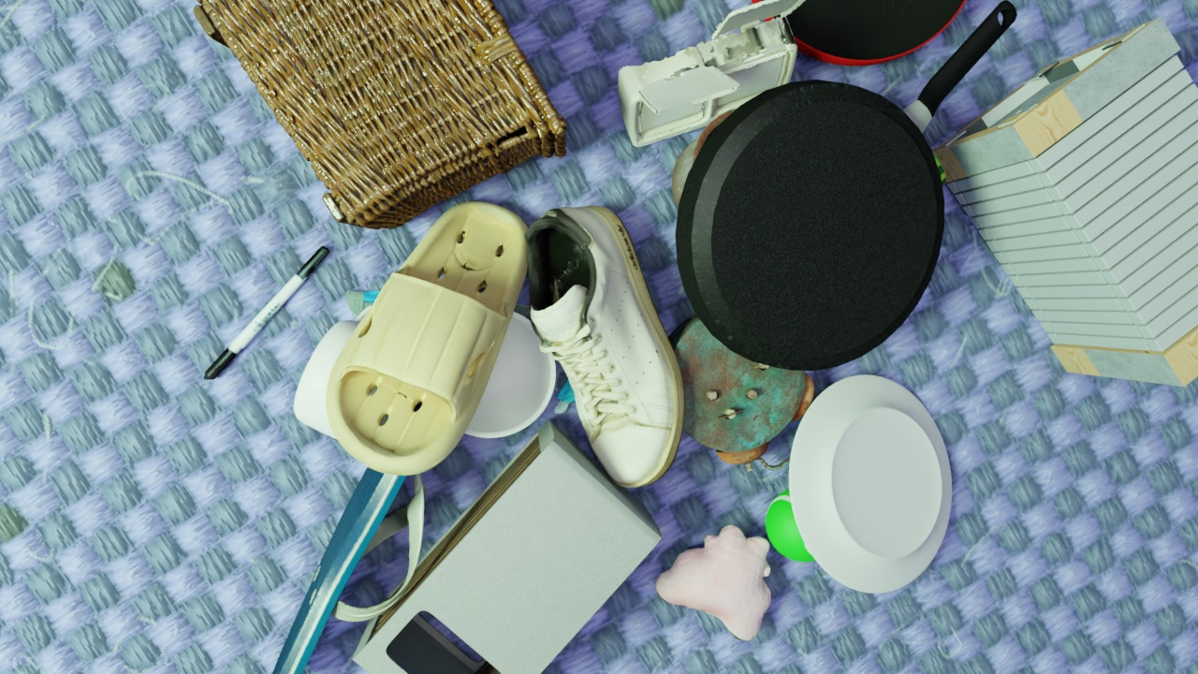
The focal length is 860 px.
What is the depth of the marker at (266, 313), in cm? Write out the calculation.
Opposite edges: (328, 248), (206, 379)
True span across the line of sight ~ 15.3 cm
Span in pixels = sqrt((328 - 206)**2 + (379 - 248)**2) = 179 px
Depth = focal length * true span / span in pixels = 860 * 15.3 / 179 = 73.5 cm
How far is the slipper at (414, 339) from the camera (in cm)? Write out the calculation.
Opposite edges: (498, 205), (367, 467)
True span across the line of sight ~ 22.4 cm
Span in pixels = sqrt((498 - 367)**2 + (467 - 205)**2) = 293 px
Depth = focal length * true span / span in pixels = 860 * 22.4 / 293 = 65.7 cm
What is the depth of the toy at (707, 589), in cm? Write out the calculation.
Opposite edges: (660, 575), (760, 626)
True span across the line of sight ~ 10.0 cm
Span in pixels = sqrt((760 - 660)**2 + (626 - 575)**2) = 112 px
Depth = focal length * true span / span in pixels = 860 * 10.0 / 112 = 76.8 cm
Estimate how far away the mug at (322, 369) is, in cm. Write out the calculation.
Opposite edges: (342, 320), (319, 433)
True span across the line of sight ~ 9.4 cm
Span in pixels = sqrt((342 - 319)**2 + (433 - 320)**2) = 115 px
Depth = focal length * true span / span in pixels = 860 * 9.4 / 115 = 70.3 cm
